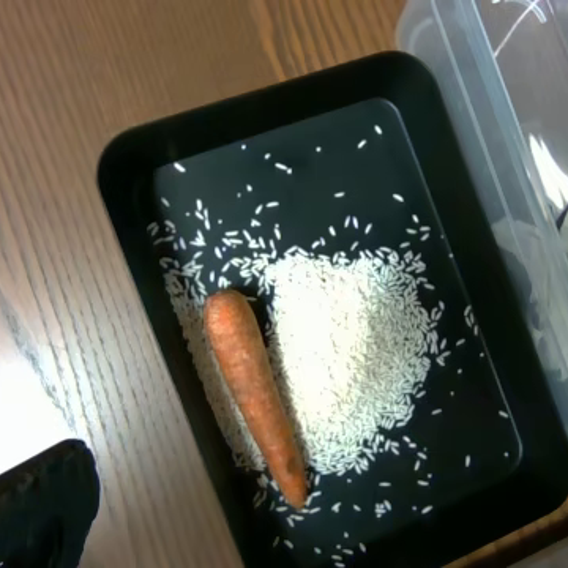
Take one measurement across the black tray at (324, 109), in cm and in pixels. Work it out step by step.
Actual size ≈ 19.3 cm
Edges: (176, 387), (503, 265)
Size in the image = √((503 - 176)² + (387 - 265)²) = 349 px
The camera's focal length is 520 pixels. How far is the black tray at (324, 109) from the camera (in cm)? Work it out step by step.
Distance from the camera = focal length · actual size / size in the image = 520 · 19.3 / 349 = 28.8 cm
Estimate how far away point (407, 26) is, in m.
0.297
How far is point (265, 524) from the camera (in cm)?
29.4
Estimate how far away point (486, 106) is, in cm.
23.7
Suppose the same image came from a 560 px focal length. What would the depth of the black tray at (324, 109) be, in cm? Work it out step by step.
Distance from the camera = focal length · actual size / size in the image = 560 · 19.3 / 349 = 31.0 cm
